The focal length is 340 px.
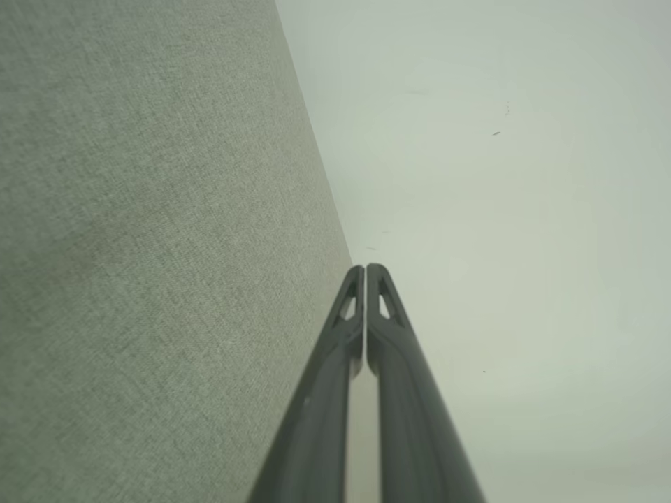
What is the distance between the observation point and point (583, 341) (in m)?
0.70

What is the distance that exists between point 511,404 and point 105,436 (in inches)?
37.45

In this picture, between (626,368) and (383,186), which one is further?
(626,368)

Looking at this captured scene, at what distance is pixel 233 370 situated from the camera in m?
0.20

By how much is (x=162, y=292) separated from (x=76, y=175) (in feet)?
0.20

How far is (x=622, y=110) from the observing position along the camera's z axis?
0.47 metres

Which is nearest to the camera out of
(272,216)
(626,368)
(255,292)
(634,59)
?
(255,292)

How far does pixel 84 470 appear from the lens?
12.9cm

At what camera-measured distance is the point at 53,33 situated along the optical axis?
129mm

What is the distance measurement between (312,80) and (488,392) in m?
0.82

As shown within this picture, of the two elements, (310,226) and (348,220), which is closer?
(310,226)

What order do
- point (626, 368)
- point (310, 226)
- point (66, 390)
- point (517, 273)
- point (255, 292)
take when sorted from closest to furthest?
1. point (66, 390)
2. point (255, 292)
3. point (310, 226)
4. point (517, 273)
5. point (626, 368)

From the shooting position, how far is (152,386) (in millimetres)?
156

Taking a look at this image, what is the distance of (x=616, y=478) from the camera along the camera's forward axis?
833 mm

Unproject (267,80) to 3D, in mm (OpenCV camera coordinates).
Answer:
(-58, -146, 291)

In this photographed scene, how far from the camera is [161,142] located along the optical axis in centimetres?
17.2

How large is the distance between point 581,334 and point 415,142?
1.817 ft

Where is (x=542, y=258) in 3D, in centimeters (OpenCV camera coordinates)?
(39.4, 1.4, 62.0)

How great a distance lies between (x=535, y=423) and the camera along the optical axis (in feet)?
2.84

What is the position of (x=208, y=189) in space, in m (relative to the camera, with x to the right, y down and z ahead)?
(-0.072, -0.035, 0.199)

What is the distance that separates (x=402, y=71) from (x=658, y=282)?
62.0 cm

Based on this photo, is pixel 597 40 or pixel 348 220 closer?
pixel 597 40

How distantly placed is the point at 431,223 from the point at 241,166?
0.46 meters
